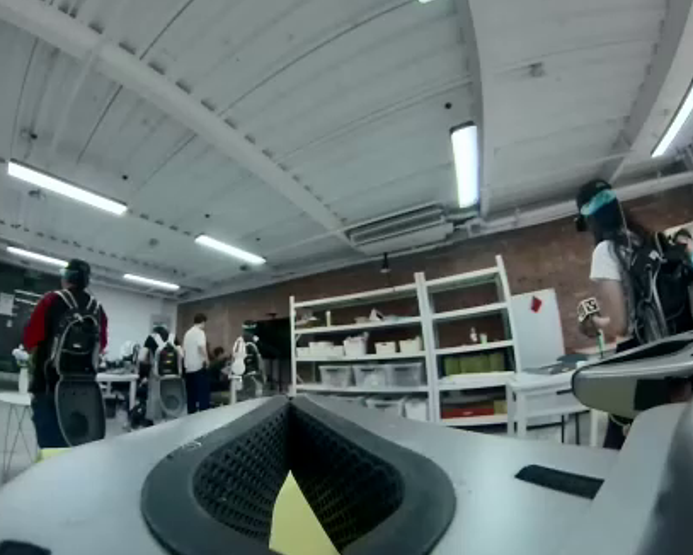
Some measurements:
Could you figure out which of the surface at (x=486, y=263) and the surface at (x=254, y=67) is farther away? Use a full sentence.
As for the surface at (x=486, y=263) and the surface at (x=254, y=67), the farther away is the surface at (x=486, y=263).
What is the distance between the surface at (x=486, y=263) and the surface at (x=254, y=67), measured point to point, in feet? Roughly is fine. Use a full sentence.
The segment joining the surface at (x=486, y=263) and the surface at (x=254, y=67) has a length of 12 ft.
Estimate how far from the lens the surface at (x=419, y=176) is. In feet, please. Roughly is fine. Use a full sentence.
Measured from the camera, the surface at (x=419, y=176) is 10 ft away.
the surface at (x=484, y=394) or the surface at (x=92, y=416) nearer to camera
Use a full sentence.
The nearer to the camera, of the surface at (x=484, y=394) and the surface at (x=92, y=416), is the surface at (x=92, y=416).
